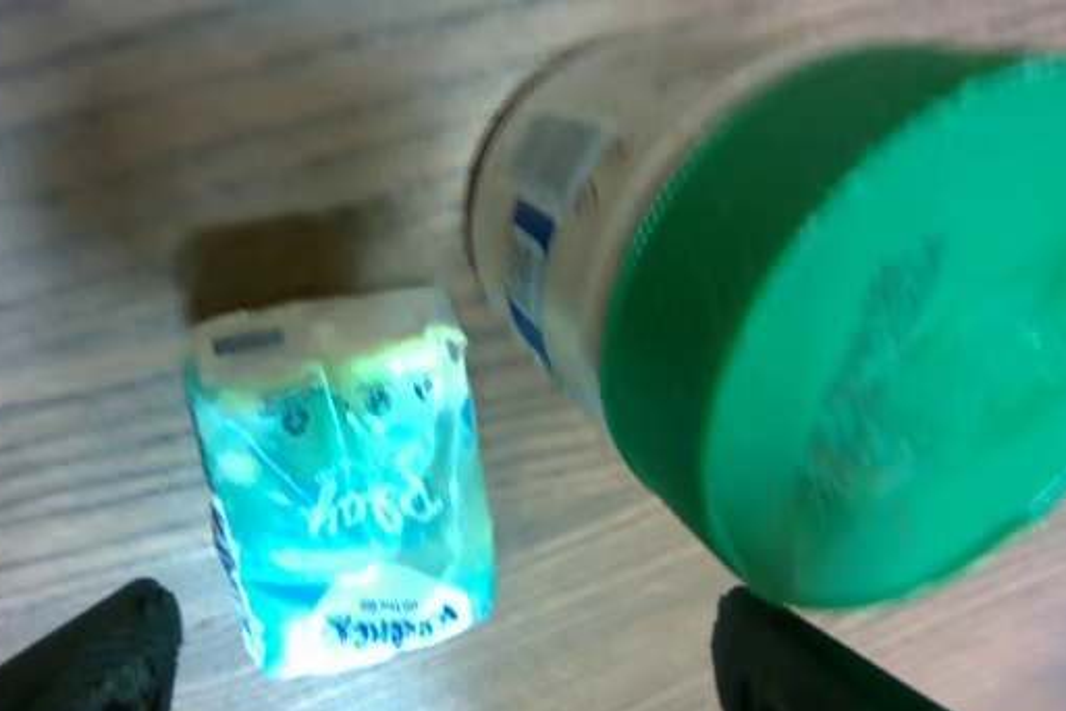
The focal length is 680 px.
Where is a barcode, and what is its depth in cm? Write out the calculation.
Position in the image: (562, 148)
Edges: (531, 199), (578, 120)
Apparent size = √((578 − 531)² + (199 − 120)²) = 92 px
Physical size ≈ 1.4 cm
Distance = focal length × physical size ÷ apparent size = 680 × 1.4 ÷ 92 = 10.3 cm
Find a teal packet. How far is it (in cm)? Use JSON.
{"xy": [327, 381], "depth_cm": 11.1}
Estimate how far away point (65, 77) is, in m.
0.108
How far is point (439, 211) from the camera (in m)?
0.135
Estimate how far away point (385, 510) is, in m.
0.122
